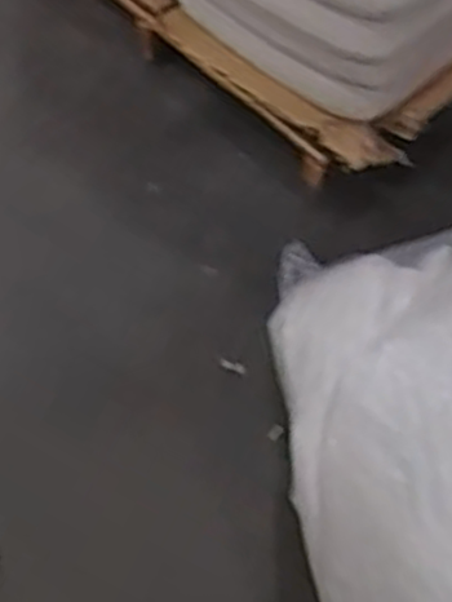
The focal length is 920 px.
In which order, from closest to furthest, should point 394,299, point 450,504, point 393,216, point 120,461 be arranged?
point 450,504 → point 394,299 → point 120,461 → point 393,216

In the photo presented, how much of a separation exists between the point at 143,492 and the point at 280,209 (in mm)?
515

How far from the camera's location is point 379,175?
1428 millimetres

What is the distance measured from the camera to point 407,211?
56.23 inches

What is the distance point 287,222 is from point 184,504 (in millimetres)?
502

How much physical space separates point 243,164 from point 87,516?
62.8 centimetres

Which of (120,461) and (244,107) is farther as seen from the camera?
(244,107)

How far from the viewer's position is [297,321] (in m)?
1.259

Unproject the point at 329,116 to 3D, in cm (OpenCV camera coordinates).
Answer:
(15.9, -28.0, 137.9)

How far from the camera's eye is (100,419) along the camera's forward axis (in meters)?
1.327

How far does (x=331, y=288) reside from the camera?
1234mm

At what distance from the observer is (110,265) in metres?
1.456

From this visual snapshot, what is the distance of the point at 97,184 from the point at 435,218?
549 millimetres

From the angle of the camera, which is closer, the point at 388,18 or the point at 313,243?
the point at 388,18

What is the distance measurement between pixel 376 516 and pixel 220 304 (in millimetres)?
607

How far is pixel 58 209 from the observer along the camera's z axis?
151.2 centimetres

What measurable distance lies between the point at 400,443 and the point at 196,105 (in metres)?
0.938

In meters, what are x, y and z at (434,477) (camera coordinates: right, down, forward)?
(0.168, 0.140, 0.772)

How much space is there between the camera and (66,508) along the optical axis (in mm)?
1238

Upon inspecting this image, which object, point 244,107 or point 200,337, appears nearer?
point 200,337

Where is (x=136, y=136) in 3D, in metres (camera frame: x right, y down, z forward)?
(-0.159, -0.291, 1.598)

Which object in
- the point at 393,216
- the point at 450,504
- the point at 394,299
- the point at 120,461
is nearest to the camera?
the point at 450,504

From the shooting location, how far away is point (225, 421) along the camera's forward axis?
49.86 inches
